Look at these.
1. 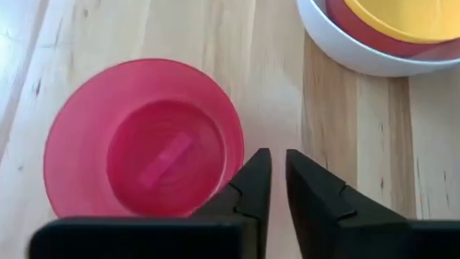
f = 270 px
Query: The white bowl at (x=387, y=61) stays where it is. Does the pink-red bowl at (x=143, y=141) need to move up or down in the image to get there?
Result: up
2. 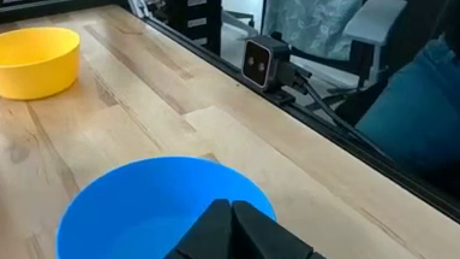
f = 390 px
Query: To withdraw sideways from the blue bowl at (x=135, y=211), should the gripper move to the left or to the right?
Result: right
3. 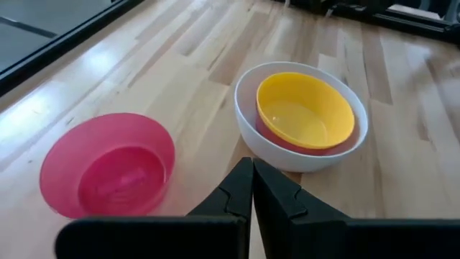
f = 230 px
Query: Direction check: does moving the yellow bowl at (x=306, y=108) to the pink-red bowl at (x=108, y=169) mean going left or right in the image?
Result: left
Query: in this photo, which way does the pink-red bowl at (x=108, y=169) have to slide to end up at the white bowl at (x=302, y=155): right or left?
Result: right
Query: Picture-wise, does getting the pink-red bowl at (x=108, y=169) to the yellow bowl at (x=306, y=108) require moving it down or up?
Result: up
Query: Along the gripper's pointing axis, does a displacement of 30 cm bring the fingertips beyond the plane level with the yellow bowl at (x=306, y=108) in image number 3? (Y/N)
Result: Y
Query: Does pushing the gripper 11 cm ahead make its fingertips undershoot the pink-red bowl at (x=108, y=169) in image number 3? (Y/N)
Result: Y
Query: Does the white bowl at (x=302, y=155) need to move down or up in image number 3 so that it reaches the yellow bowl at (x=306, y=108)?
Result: up
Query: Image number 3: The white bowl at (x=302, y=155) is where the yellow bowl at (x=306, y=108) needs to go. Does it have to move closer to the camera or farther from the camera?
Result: closer
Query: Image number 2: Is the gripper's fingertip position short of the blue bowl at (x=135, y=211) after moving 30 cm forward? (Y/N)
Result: N
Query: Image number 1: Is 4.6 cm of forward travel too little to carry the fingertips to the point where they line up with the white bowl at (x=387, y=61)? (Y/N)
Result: Y
